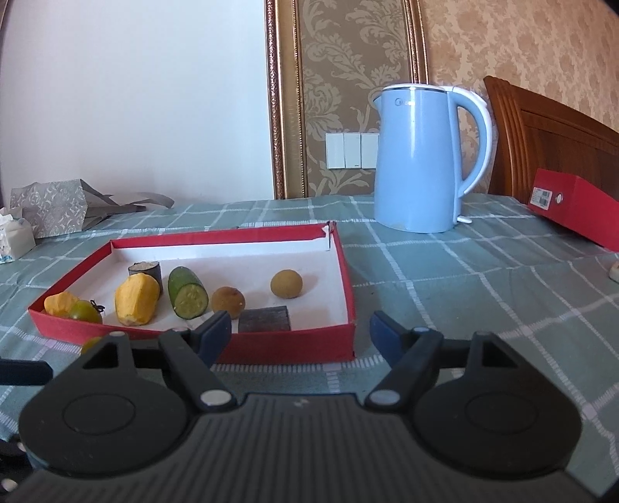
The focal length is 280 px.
Prompt: Estimate depth: the surface at x=318, y=76. In millimetres, please. No need to be exact. Number only.
Response: 626

Prompt: please estimate depth for the surface at x=305, y=229
In millimetres, please. No need to be exact. Number only.
Response: 357

Prompt: Roughly how much farther back than the surface at x=500, y=228 is the surface at x=175, y=208, in millimetres? No need to be exact. Number only.
Response: 214

Prompt: Estimate the camera's range to the surface at x=120, y=49. In millimetres, please. No need to be exact. Number only.
Response: 627

